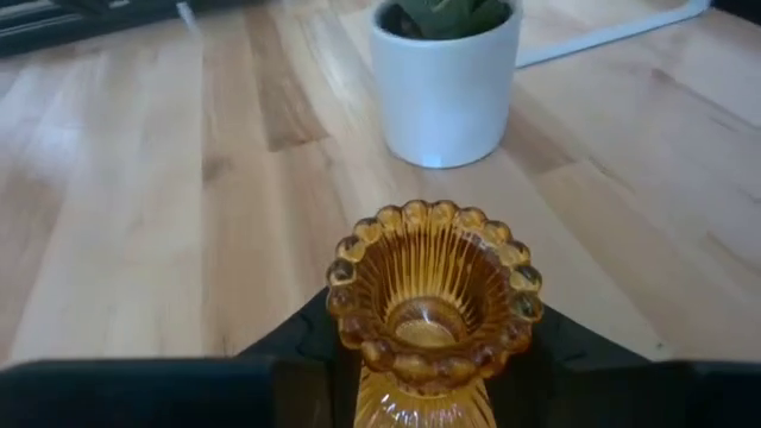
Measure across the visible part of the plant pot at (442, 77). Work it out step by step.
True span ≈ 6.7 cm
Opposite edges: (377, 83), (510, 83)
Span in the image = 510 - 377 = 133 px
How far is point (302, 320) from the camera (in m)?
0.07
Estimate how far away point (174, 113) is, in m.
0.29
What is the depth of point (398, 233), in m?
0.09
